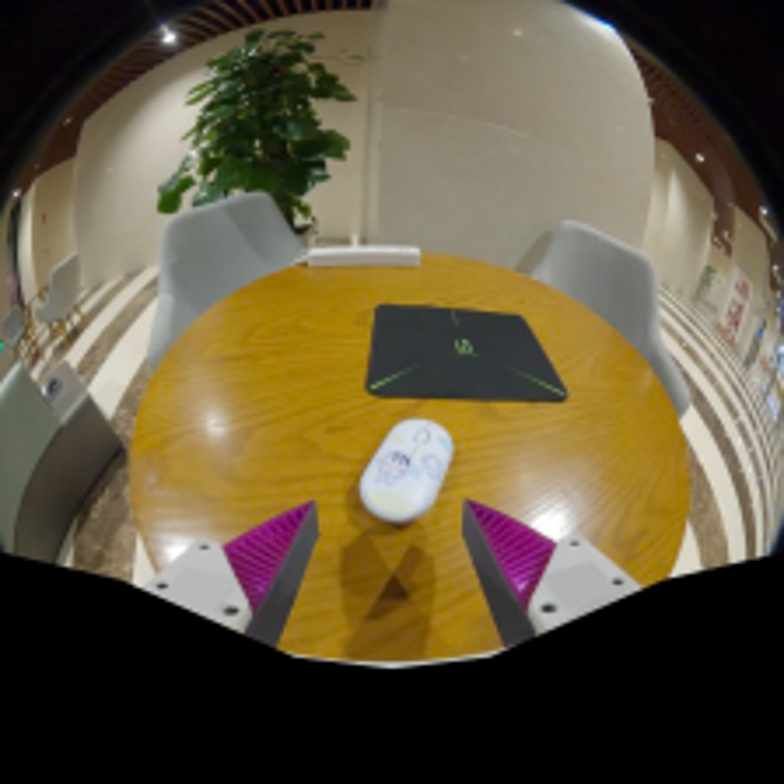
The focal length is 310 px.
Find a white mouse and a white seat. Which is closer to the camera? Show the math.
White mouse: at (407, 474), depth: about 23.6 cm
White seat: at (211, 250), depth: about 90.0 cm
Compare the depths: 23.6 < 90.0
Closer to the camera: white mouse
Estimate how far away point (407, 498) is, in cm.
22.1
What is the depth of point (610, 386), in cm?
36.5
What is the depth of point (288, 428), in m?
0.291
